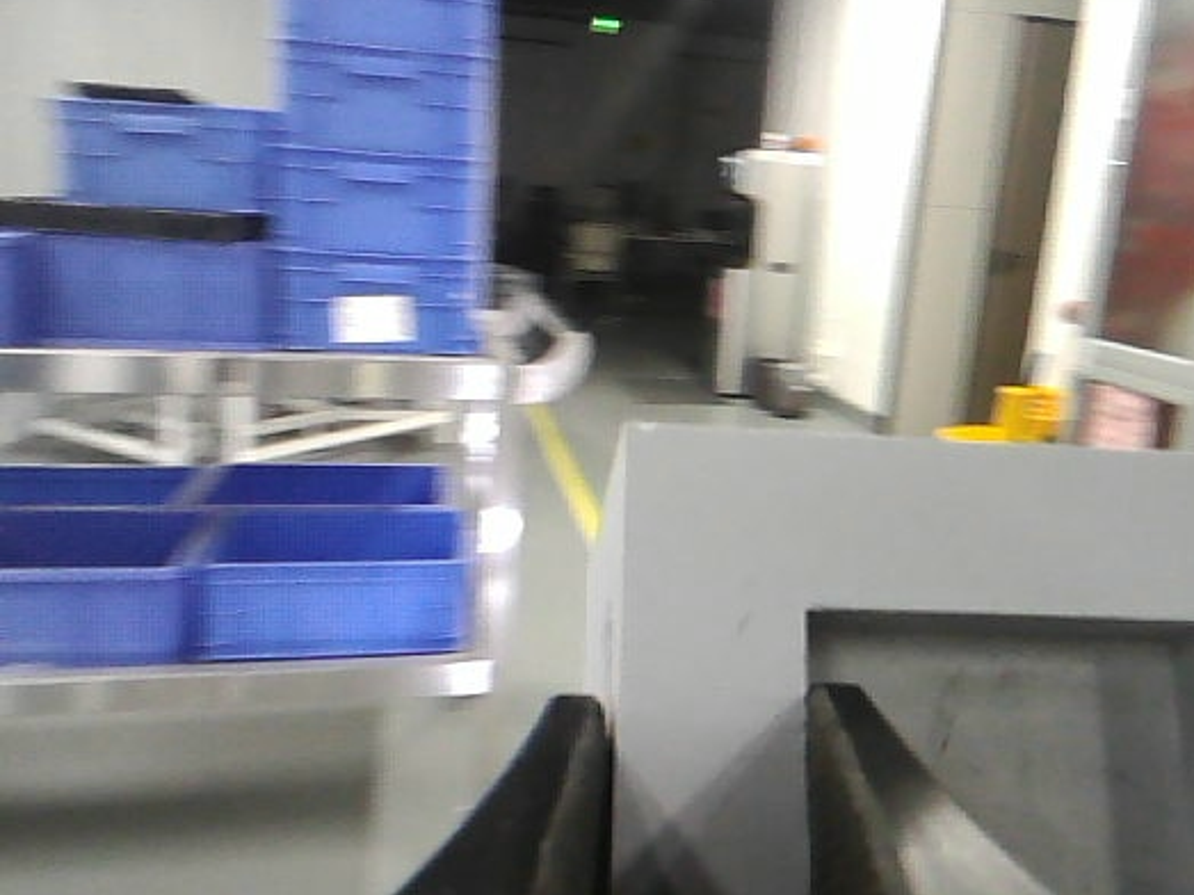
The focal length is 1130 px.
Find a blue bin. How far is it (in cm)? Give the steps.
Location: (302, 583)
Edges: (199, 584), (466, 584)
Size in pixels = 466 - 199 = 267 px
Real size ≈ 41.0 cm
Depth = focal length · real size / size in pixels = 1130 · 41.0 / 267 = 173.5 cm
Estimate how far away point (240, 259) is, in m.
1.817
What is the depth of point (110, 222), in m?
1.767
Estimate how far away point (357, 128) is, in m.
1.789
